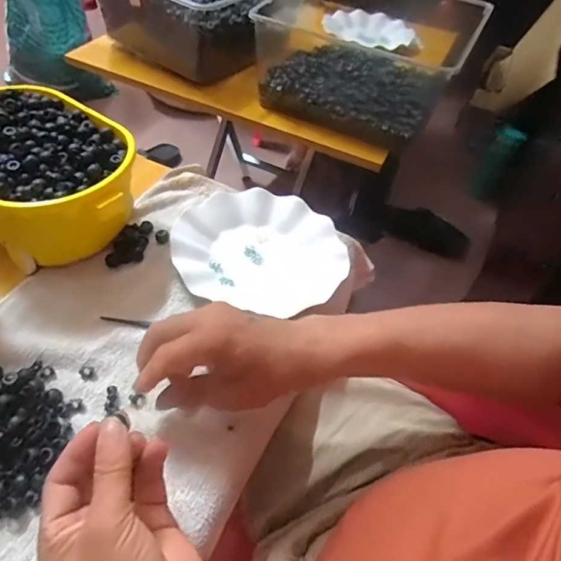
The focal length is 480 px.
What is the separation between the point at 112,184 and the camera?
1.419ft

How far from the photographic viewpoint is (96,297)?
0.458m

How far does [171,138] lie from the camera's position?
1472mm

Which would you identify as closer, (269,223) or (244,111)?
(269,223)

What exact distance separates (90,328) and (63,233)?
3.66 inches

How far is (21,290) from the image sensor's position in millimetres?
454

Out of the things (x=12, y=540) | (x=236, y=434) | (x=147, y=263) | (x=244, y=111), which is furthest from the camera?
(x=244, y=111)

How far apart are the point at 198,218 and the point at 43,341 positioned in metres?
0.212

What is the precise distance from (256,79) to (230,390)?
58.2 cm

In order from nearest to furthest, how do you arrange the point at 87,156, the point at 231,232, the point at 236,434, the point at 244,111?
the point at 236,434, the point at 87,156, the point at 231,232, the point at 244,111

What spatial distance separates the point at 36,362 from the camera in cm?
40.2

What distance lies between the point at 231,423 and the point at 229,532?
14.7 cm

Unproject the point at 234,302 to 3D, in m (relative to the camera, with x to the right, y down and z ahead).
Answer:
(-0.049, 0.022, 0.491)

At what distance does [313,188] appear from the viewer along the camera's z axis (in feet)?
4.547

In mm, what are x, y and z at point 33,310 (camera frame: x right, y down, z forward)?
(-240, 29, 440)

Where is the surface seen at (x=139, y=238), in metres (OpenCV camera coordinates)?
(-0.157, -0.047, 0.513)

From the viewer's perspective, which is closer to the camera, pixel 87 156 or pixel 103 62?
pixel 87 156

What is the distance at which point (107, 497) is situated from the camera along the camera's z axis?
10.40 inches

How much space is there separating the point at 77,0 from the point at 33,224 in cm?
133.5

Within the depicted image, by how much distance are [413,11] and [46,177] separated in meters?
0.910

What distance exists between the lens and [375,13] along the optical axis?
101.5cm

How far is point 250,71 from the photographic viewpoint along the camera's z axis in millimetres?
774

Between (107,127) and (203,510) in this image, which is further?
(107,127)
